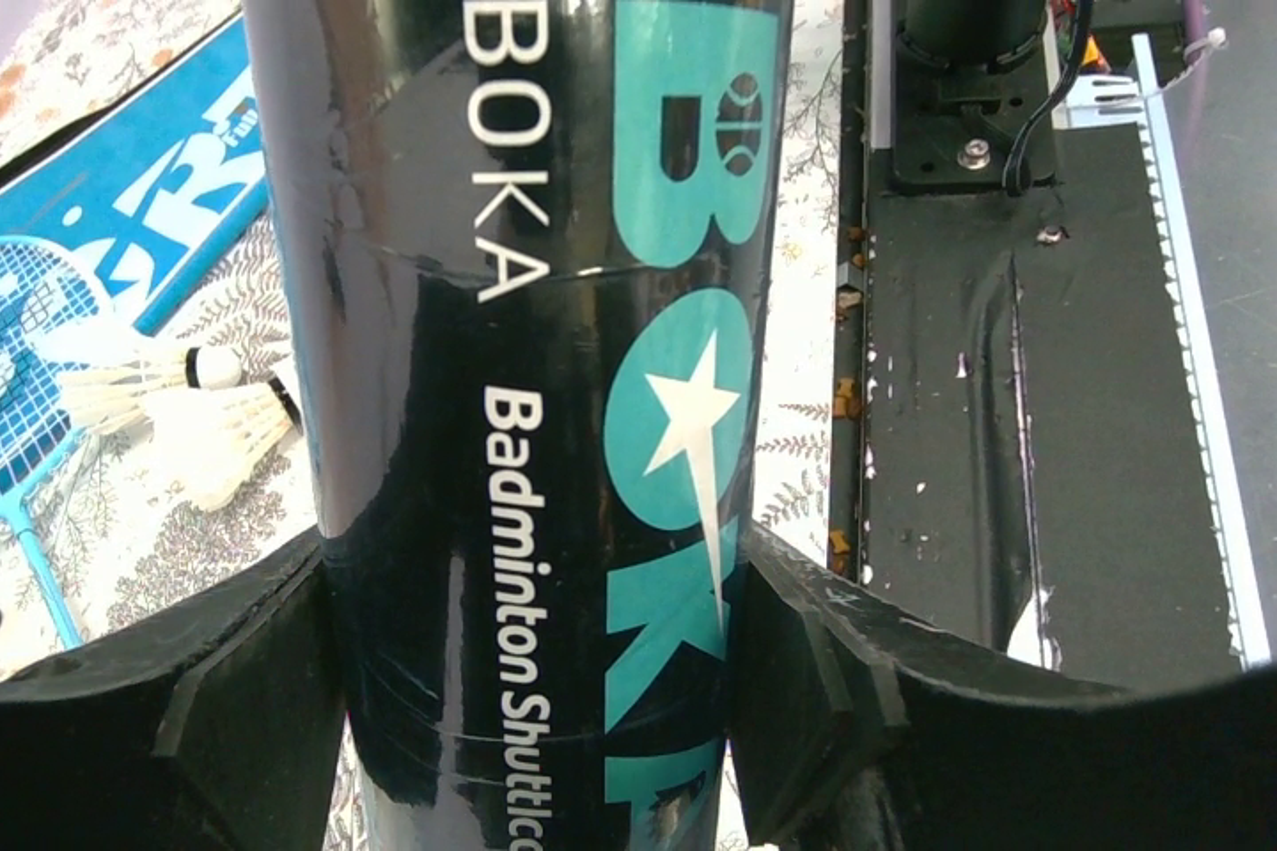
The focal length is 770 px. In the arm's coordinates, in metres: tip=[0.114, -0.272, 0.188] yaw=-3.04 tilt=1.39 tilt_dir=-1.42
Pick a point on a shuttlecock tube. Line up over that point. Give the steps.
Shuttlecock tube: pixel (515, 445)
Going straight down, the gripper lands at: (549, 529)
Error right in the picture ≈ 0.015 m, ignoring height (the point only appears left of the landing spot because of the viewpoint)
Error up in the picture ≈ -0.021 m, ignoring height (the point only appears above the landing spot because of the viewpoint)
Picture right, in the arm's axes = (cos(yaw), sin(yaw)) = (cos(-3.04), sin(-3.04)) = (-0.995, -0.101)
Picture up, in the arm's axes = (-sin(yaw), cos(yaw)) = (0.101, -0.995)
Move = error right × picture right + error up × picture up = 0.015 × (-0.995, -0.101) + (-0.021) × (0.101, -0.995) = (-0.017, 0.019) m
New position = tip + move = (0.114, -0.272) + (-0.017, 0.019) = (0.097, -0.253) m
Distance to move = √((-0.017)² + 0.019²) = 0.025 m
Already lined up (within 0.02 m)? 0.025 ≥ 0.02, so no
